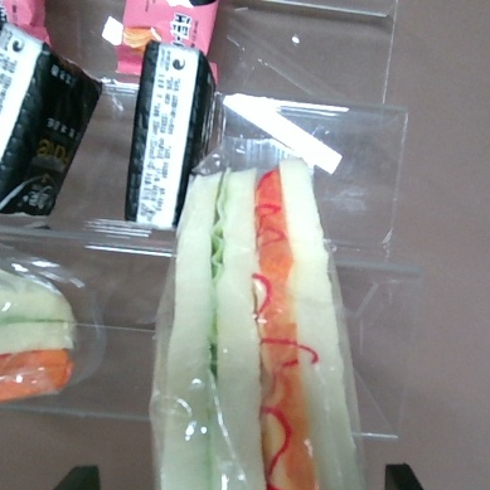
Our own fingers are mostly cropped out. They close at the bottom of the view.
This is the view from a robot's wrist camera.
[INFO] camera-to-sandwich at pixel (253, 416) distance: 128 mm
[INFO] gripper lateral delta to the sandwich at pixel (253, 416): 4 mm to the right
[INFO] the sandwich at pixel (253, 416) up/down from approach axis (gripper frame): 27 mm up
